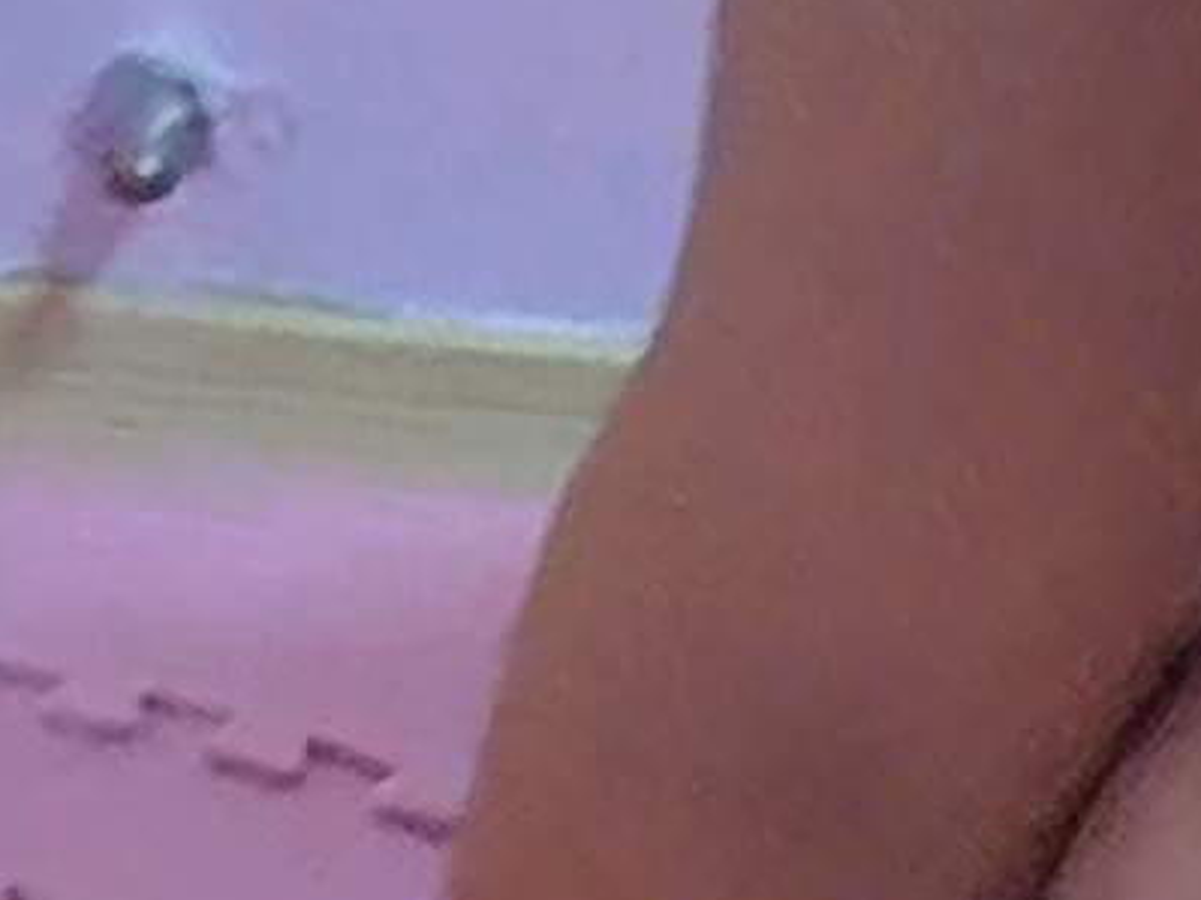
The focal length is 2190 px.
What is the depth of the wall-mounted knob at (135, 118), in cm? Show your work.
Edge pixels: (88, 167), (197, 76)
Actual size ≈ 4.4 cm
Size in the image = √((197 - 88)² + (167 - 76)²) = 142 px
Depth = focal length × actual size / size in the image = 2190 × 4.4 / 142 = 67.9 cm
